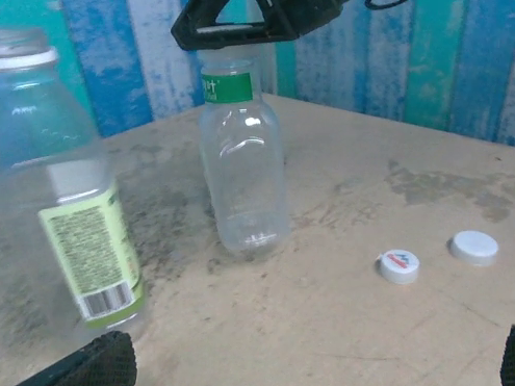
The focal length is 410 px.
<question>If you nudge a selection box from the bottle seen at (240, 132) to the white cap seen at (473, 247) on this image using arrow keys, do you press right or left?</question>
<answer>Right.</answer>
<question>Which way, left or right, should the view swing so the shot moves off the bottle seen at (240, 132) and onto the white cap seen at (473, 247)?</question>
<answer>Right.</answer>
